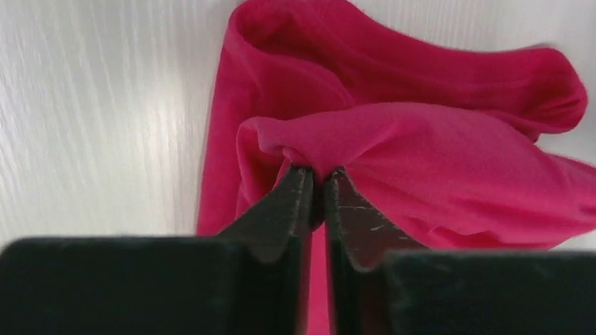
Q1. How far are the fingers' ends from the cloth located at (341, 94) in mm? Number only.
A1. 63

